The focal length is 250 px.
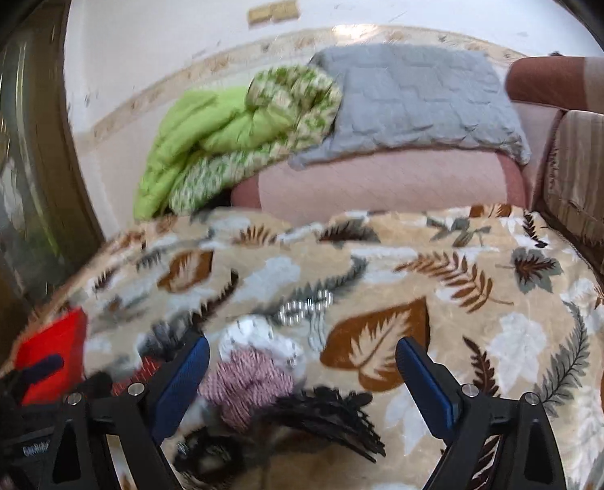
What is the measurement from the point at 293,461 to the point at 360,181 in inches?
20.56

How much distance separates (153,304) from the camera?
0.400 m

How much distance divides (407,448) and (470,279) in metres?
0.279

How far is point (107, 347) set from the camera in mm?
303

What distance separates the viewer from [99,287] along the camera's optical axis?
478mm

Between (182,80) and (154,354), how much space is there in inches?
36.39

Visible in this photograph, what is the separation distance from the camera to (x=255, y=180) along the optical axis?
586 mm

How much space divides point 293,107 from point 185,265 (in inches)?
16.59

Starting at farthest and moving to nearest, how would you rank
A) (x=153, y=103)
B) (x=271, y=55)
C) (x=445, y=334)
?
(x=153, y=103) → (x=271, y=55) → (x=445, y=334)

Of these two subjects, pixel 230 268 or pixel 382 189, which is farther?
pixel 382 189

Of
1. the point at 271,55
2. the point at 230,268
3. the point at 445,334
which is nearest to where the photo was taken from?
the point at 445,334

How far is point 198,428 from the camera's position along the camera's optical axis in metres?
0.191

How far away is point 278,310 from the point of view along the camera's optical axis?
347 mm

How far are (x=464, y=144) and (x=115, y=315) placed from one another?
879mm

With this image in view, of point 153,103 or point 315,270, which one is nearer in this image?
point 315,270

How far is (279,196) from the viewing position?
0.571 metres

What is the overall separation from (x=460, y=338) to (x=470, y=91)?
0.631m

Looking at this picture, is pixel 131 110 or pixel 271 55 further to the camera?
pixel 131 110

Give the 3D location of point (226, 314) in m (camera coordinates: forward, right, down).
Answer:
(0.357, -0.115, 0.104)

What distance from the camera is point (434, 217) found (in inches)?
19.39

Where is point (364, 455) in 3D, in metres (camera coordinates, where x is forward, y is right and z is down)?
(0.150, 0.054, 0.178)

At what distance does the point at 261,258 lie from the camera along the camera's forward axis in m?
0.443

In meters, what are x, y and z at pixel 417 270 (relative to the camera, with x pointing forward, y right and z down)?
(0.368, 0.186, 0.038)
